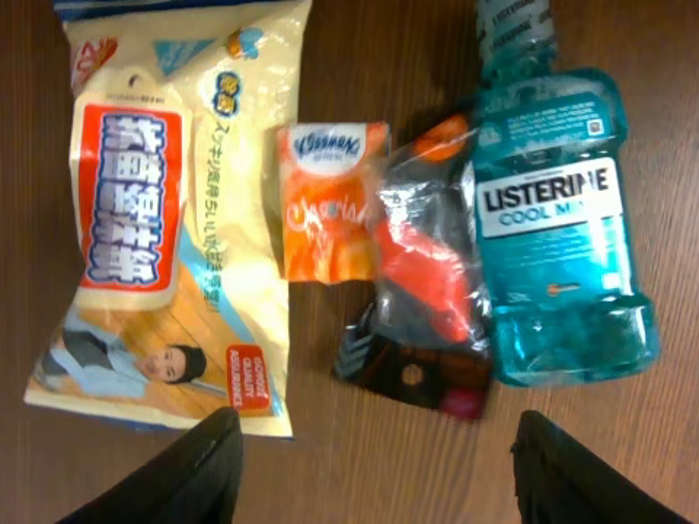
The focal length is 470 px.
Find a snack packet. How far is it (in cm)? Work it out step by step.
Pixel: (332, 153)
Edge pixels: (333, 124), (333, 283)
Apparent size = 283 − 124 = 159 px
Actual size ≈ 7.5 cm
Depth = focal length × actual size ÷ apparent size = 470 × 7.5 ÷ 159 = 22.2 cm
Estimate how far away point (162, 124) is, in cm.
21.0
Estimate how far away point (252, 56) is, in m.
0.219
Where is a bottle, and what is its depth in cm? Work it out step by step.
Pixel: (573, 329)
Edge pixels: (477, 199), (622, 178)
Apparent size = √((622 − 477)² + (199 − 178)²) = 147 px
Actual size ≈ 5.8 cm
Depth = focal length × actual size ÷ apparent size = 470 × 5.8 ÷ 147 = 18.5 cm
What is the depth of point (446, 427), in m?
0.255
